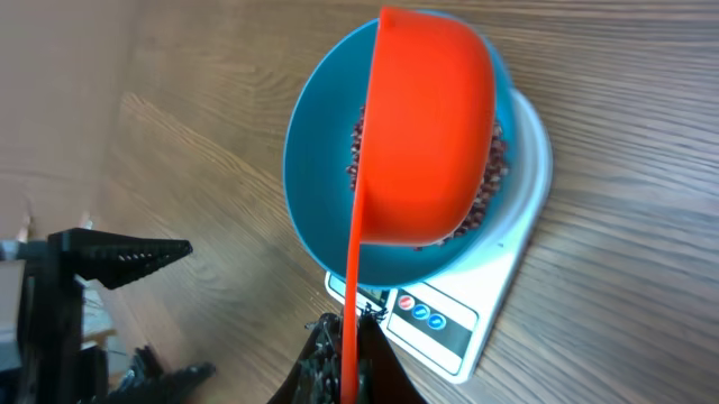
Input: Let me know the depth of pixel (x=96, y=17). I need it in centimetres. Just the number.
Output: 72.0
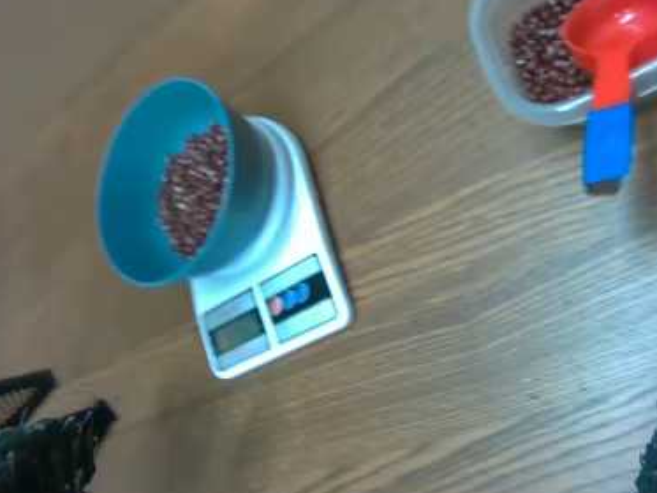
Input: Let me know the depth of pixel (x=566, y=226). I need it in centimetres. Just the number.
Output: 36.4
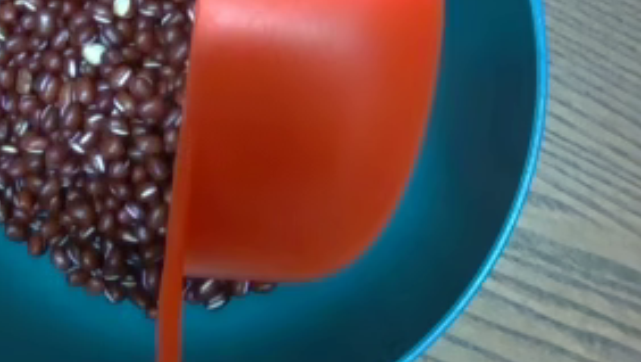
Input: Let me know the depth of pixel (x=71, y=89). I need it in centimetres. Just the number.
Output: 20.2
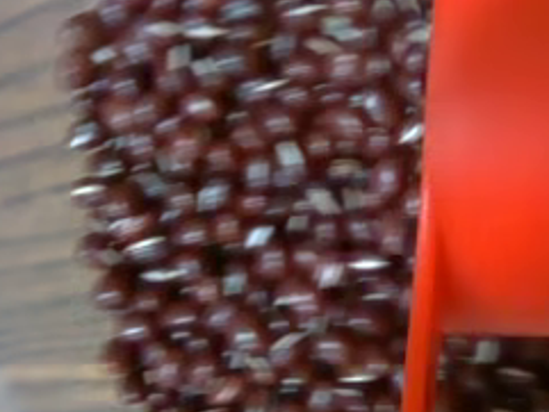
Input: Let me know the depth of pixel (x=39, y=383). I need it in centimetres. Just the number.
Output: 21.1
